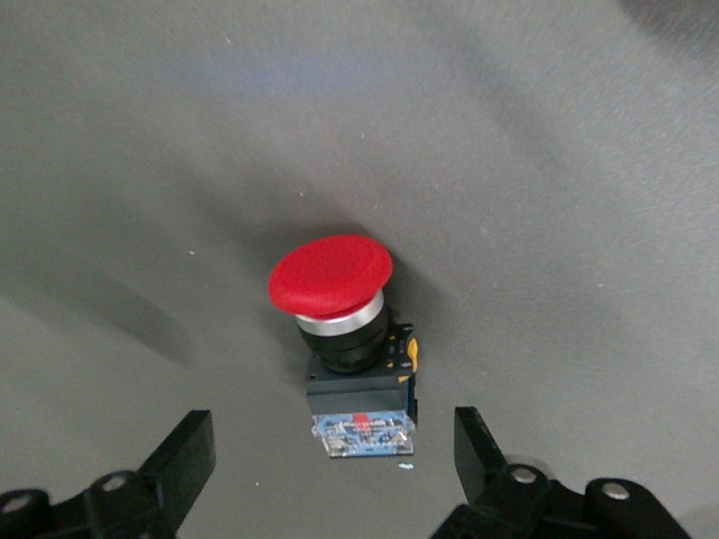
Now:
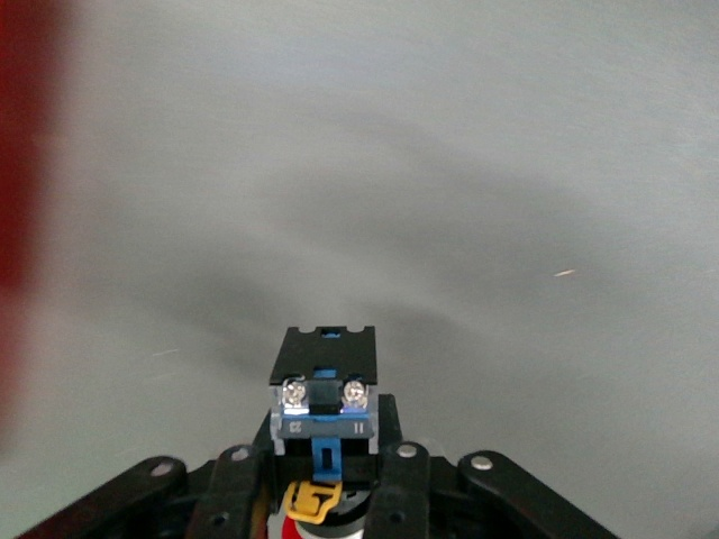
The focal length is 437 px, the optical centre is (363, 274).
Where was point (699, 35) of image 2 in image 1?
out of view
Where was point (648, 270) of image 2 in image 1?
out of view
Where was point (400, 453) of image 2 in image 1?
on the gripper
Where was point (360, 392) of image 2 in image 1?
moved
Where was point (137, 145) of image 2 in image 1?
out of view
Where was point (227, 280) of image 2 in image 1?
out of view
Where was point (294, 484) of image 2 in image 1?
moved
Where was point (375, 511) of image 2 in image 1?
on the gripper
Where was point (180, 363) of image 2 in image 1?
out of view
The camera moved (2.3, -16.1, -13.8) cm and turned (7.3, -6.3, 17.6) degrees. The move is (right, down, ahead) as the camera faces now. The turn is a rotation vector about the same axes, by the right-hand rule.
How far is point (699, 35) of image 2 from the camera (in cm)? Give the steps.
Match in image 1: out of view, so can't triangulate
Depth ≈ 15.9 cm
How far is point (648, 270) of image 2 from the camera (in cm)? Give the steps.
Match in image 1: out of view, so can't triangulate
Depth ≈ 19.7 cm
